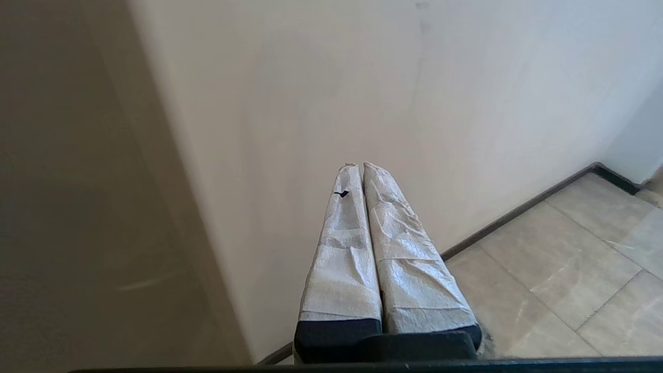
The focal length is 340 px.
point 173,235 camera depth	44.4 cm
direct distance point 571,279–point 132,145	125.9 cm
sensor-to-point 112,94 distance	30.4 cm
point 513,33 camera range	57.1 cm
